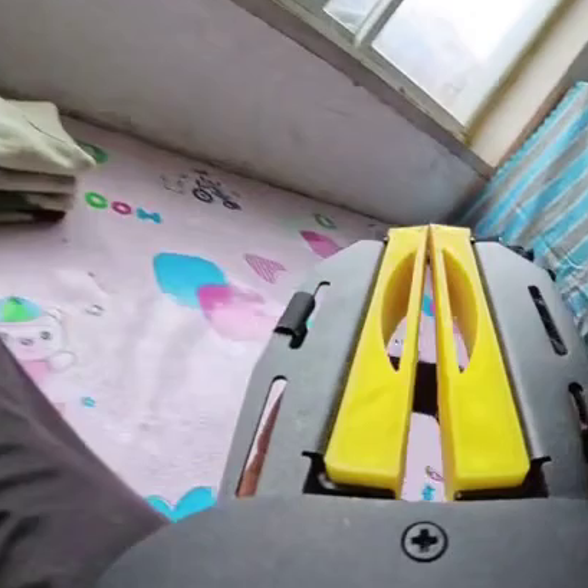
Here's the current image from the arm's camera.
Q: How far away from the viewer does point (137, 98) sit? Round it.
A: It's about 89 cm away.
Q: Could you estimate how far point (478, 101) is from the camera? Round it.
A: The depth is 175 cm.
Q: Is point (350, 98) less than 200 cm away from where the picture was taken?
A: yes
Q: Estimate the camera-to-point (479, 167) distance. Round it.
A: 165 cm from the camera.
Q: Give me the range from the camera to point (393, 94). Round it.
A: It's about 117 cm away.
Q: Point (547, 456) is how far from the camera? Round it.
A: It's about 6 cm away.
